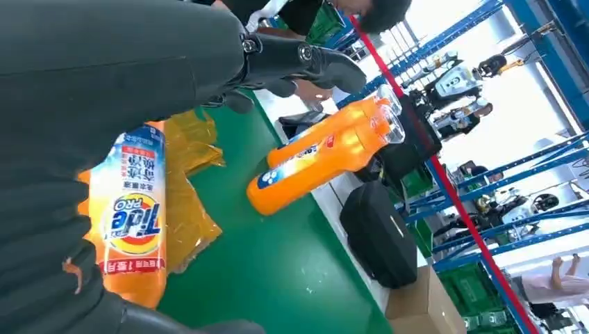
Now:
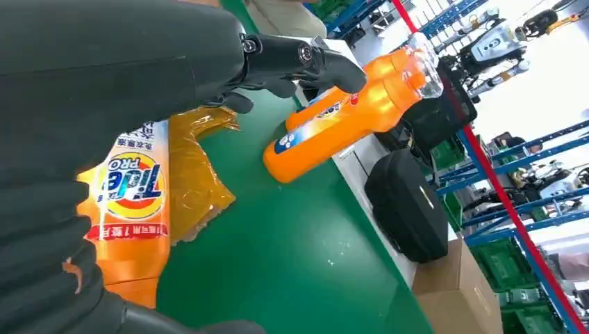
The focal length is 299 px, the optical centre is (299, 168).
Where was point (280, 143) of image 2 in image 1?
[263, 179]
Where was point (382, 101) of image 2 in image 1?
[354, 145]
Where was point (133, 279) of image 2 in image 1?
hidden
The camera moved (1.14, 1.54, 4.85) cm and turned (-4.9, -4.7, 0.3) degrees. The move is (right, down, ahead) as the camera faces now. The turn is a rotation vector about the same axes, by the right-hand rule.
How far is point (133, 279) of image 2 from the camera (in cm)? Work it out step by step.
In image 1: hidden, so can't triangulate
Estimated depth ≈ 25.5 cm
